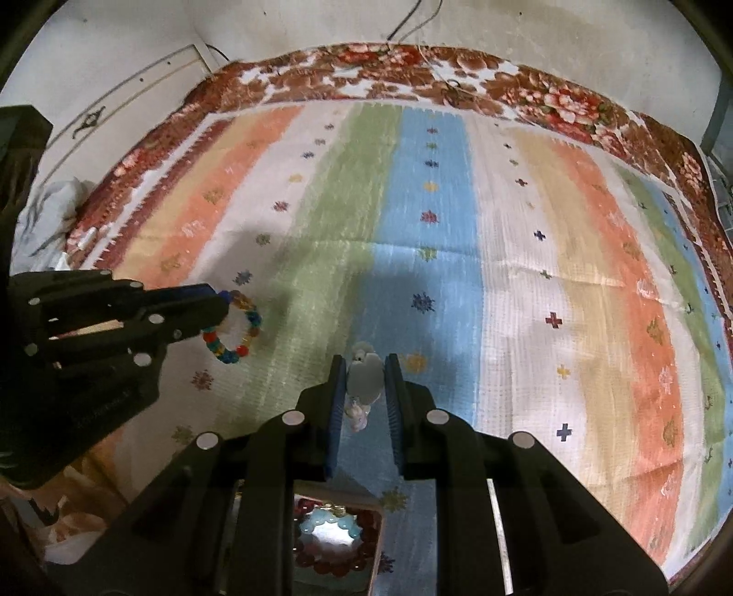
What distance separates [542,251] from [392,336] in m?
0.211

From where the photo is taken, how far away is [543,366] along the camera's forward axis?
8.57 inches

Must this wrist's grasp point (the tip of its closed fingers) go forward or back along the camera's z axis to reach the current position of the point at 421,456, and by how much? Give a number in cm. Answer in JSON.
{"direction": "back", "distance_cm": 6.1}

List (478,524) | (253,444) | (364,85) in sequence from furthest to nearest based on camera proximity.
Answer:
(364,85) → (253,444) → (478,524)

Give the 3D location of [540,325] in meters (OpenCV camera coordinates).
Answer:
(0.173, 0.029, 0.241)

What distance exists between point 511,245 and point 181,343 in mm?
381

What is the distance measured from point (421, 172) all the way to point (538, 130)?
0.379 meters

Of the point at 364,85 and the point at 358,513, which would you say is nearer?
the point at 358,513

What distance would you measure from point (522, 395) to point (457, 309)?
0.336ft

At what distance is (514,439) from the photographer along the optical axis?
6.5 centimetres

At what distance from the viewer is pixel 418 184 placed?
353 millimetres

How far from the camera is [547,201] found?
333mm

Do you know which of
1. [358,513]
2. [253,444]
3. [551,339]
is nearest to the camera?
[253,444]

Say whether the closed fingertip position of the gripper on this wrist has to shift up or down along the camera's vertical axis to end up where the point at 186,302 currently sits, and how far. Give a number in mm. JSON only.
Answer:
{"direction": "up", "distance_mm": 34}

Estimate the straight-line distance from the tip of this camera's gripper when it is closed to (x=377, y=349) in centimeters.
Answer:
11.4

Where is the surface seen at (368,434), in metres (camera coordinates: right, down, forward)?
(0.001, 0.109, 0.204)

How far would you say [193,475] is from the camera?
0.169 ft

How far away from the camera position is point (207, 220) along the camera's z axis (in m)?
0.346

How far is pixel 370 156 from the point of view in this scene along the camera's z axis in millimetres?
393

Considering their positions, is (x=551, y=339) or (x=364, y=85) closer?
(x=551, y=339)

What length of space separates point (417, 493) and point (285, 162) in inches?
18.10

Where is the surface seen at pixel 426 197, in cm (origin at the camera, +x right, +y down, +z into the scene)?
(7.6, -12.6, 33.8)

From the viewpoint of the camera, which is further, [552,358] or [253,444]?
[552,358]

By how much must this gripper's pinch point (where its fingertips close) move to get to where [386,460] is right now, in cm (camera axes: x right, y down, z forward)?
(1.4, 9.0, 6.2)

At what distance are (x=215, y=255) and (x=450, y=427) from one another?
328mm

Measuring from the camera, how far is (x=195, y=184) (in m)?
0.401

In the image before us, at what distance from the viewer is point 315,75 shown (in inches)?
24.34
